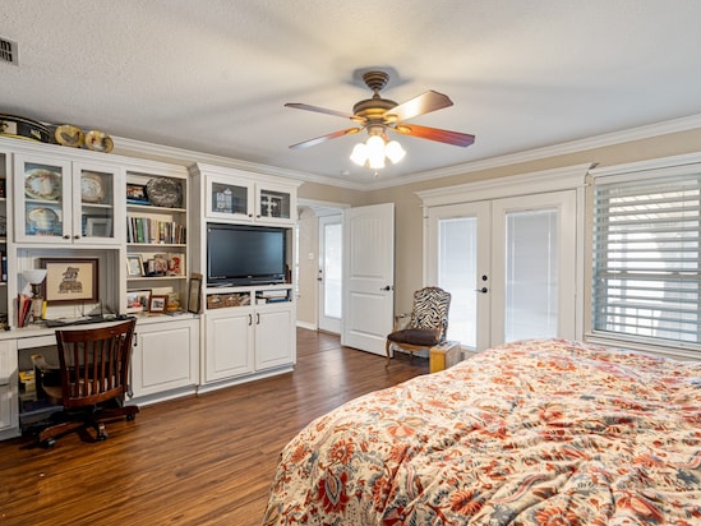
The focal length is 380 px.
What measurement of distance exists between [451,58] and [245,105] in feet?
5.05

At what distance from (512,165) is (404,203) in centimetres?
157

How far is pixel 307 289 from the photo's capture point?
24.3 ft

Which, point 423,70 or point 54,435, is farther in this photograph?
point 54,435

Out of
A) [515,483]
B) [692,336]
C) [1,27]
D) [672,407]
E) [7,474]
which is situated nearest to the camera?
[515,483]

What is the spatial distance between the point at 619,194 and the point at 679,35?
1.81 meters

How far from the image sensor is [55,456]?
265cm

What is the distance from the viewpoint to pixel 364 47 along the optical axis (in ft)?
6.63

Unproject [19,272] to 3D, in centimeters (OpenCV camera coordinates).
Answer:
(-270, 8, 324)

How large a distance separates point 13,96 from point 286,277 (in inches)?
107

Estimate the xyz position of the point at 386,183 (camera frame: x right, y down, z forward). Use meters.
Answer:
(0.53, -1.16, 5.50)

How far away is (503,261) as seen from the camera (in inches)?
162

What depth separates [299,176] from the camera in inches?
200

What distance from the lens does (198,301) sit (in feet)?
12.5

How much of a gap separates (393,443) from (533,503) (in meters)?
0.42

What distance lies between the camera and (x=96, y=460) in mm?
2588

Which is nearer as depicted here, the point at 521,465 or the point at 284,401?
the point at 521,465

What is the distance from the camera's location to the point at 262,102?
9.20 feet

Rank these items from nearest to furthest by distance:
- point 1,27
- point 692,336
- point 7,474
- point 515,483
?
point 515,483
point 1,27
point 7,474
point 692,336

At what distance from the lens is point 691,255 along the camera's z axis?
2.98 metres

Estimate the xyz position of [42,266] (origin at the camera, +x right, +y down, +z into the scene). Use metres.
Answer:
(-2.63, 0.03, 3.39)

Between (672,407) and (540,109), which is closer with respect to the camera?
(672,407)

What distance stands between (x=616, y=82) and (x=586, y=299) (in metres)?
2.02
